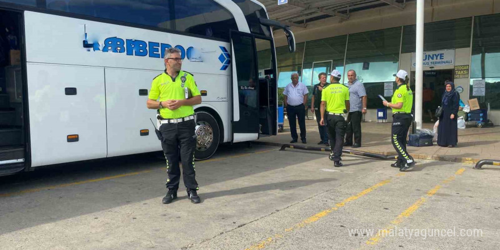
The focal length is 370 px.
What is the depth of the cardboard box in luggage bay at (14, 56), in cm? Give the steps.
Edges: (14, 49), (14, 65)
Actual span ≈ 25.7 cm
Span in pixels = 65 − 49 = 16 px
Distance from the camera = focal length × actual span / span in pixels = 370 × 25.7 / 16 = 594.3 cm
